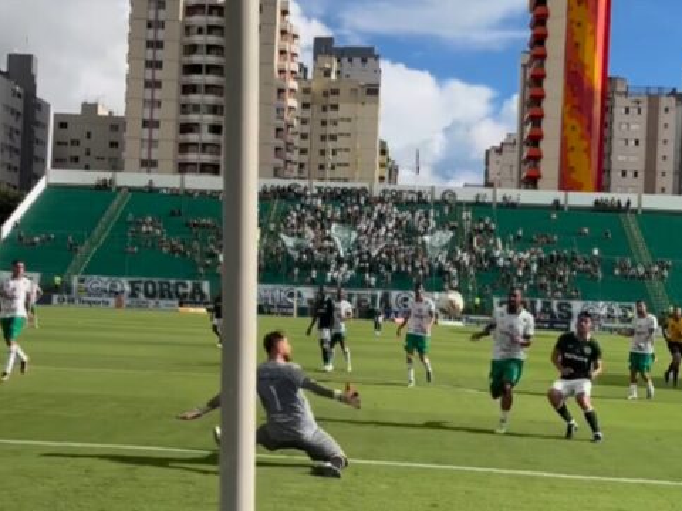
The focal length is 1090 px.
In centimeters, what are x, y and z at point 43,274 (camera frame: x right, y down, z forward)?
(-1905, 123, 6919)

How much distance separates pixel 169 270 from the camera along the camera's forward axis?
72.2 m

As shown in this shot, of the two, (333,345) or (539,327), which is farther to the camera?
(539,327)

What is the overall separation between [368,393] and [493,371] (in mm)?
4671

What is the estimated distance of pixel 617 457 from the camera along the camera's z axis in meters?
14.8

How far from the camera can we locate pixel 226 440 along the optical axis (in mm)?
4528

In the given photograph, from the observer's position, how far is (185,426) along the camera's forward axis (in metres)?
15.4

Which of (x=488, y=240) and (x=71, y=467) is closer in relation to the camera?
(x=71, y=467)

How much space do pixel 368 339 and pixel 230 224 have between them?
39028mm

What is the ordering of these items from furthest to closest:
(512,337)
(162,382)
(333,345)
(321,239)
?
(321,239) → (333,345) → (162,382) → (512,337)

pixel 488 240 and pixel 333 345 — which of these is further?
pixel 488 240

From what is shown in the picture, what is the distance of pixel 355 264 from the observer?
7468cm

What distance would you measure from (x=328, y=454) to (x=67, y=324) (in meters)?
32.9

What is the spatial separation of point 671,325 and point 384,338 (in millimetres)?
17674

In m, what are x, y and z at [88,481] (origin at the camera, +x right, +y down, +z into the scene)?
(-2.53, 2.27, 10.86)

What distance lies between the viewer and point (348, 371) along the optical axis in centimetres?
2700

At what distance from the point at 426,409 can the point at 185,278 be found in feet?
172

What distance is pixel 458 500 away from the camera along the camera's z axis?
1099 cm

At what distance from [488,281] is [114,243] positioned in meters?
25.8

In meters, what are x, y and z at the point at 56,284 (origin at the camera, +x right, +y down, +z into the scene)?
(-17.53, 1.79, 66.54)

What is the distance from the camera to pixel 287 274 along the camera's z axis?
7255 cm

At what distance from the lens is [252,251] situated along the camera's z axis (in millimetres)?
4433

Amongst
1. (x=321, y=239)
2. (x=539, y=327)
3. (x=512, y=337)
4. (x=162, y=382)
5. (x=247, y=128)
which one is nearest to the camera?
(x=247, y=128)
